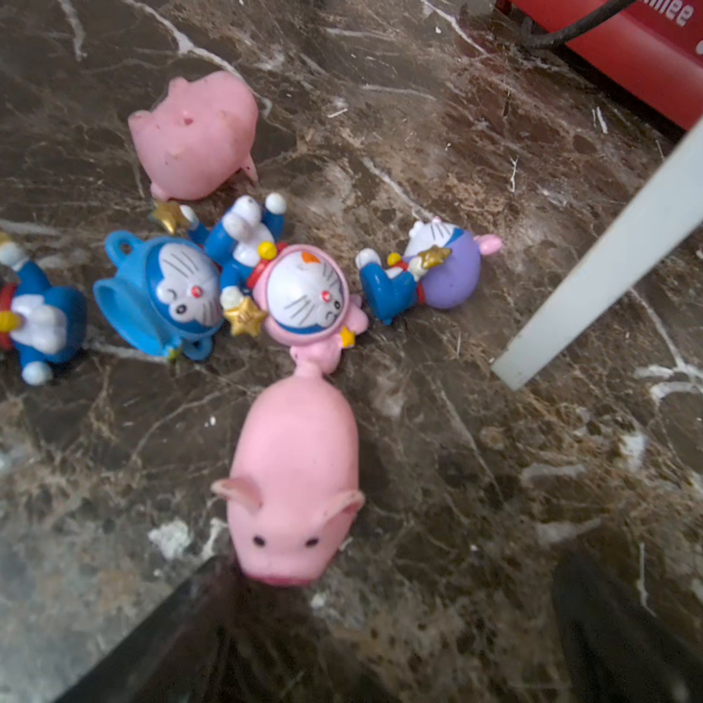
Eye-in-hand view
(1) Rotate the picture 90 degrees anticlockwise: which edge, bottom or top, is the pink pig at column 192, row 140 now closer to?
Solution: Bottom
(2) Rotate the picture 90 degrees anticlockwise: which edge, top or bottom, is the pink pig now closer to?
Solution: Bottom
